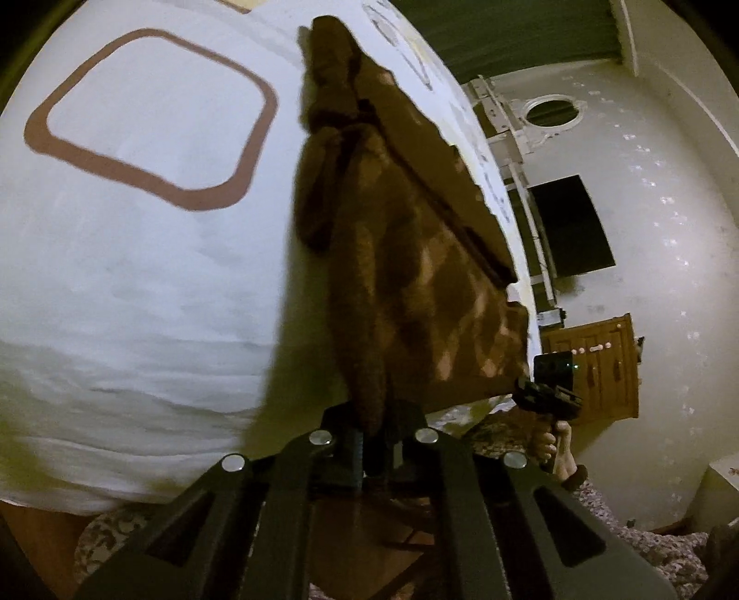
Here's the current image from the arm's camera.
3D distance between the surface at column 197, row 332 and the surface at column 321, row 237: 0.072 m
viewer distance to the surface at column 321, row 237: 0.125 m
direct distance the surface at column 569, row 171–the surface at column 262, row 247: 2.653 m
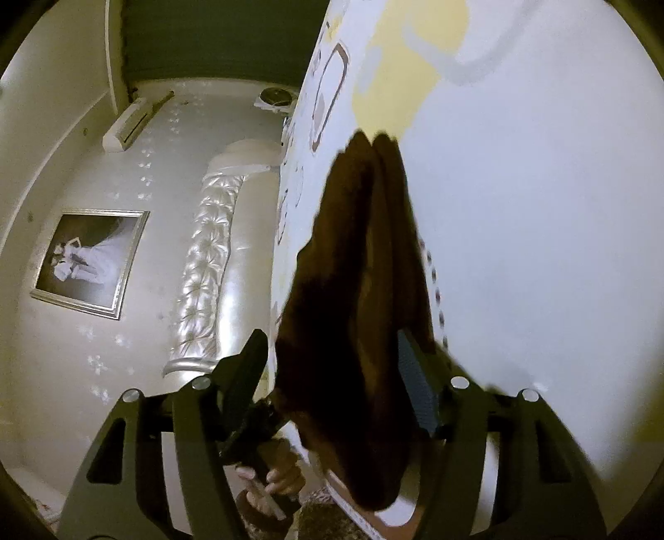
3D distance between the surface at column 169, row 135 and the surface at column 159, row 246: 1.283 m
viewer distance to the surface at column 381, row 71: 0.191 m
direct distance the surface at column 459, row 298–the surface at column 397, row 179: 0.087 m
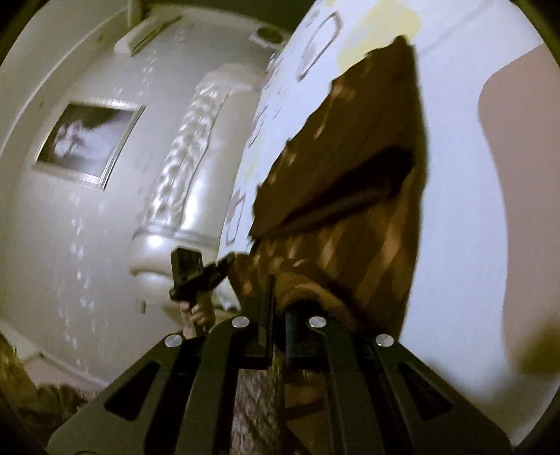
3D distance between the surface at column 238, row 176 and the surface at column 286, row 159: 0.815 m
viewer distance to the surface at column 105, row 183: 1.201 m
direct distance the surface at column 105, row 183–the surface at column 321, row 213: 1.686 m
